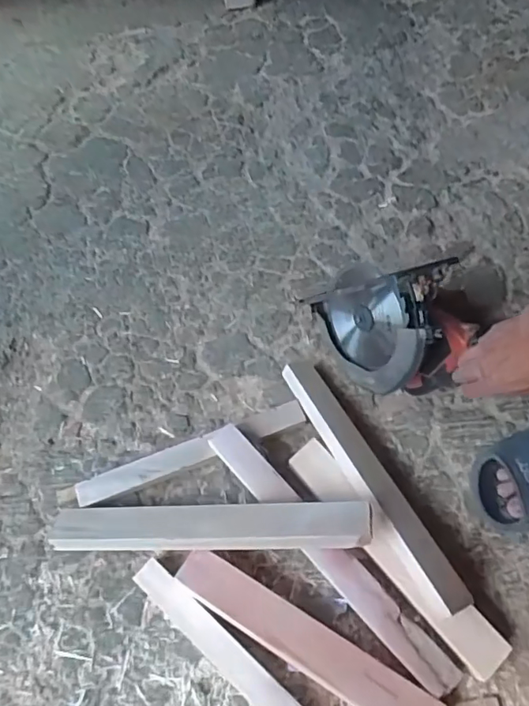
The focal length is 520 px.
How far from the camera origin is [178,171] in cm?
109.7

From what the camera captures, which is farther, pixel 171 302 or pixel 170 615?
pixel 171 302

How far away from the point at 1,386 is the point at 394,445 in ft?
2.165

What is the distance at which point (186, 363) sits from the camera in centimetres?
89.3

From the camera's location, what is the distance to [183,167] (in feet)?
3.619

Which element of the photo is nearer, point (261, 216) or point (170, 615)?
point (170, 615)

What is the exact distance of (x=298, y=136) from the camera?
1.148 m

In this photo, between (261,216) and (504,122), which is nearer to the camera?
(261,216)

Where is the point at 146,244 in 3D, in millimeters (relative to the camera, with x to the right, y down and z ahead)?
(-229, -210, 1008)

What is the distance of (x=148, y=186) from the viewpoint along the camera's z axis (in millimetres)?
1071

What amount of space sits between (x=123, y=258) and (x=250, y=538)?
0.583m

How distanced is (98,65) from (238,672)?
130.0 centimetres

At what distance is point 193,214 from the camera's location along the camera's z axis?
3.441 ft

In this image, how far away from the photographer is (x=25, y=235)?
1.008 meters

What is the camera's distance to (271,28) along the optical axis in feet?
4.315

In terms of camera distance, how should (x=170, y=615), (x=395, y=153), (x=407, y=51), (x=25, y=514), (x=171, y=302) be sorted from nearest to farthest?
(x=170, y=615) → (x=25, y=514) → (x=171, y=302) → (x=395, y=153) → (x=407, y=51)

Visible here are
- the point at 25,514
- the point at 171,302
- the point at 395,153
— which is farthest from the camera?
the point at 395,153

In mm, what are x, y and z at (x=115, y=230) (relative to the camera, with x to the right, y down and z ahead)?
(-291, -240, 1016)

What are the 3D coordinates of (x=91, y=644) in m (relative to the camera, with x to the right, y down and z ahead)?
(-0.231, 0.391, 0.696)

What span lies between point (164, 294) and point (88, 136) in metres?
0.457

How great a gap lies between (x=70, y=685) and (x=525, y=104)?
4.595 feet

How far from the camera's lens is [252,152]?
3.687 ft

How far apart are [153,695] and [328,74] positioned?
4.243 ft
